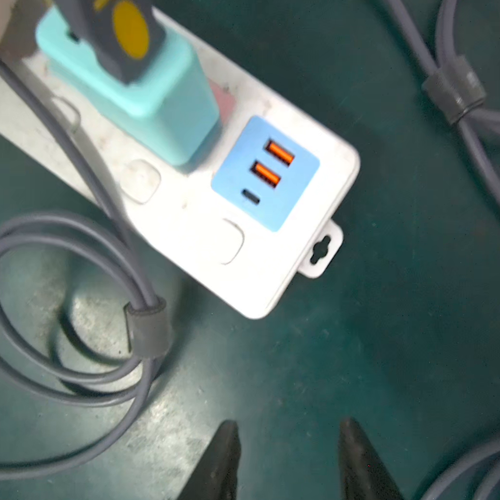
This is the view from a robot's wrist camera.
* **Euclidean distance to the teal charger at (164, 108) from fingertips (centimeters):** 9.6
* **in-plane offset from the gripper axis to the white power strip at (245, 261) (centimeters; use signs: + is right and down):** -1.7, -2.5
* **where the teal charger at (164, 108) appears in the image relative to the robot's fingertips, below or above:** above
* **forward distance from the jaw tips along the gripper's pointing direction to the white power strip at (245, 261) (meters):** 0.059
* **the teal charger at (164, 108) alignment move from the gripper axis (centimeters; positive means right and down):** -3.5, -8.1
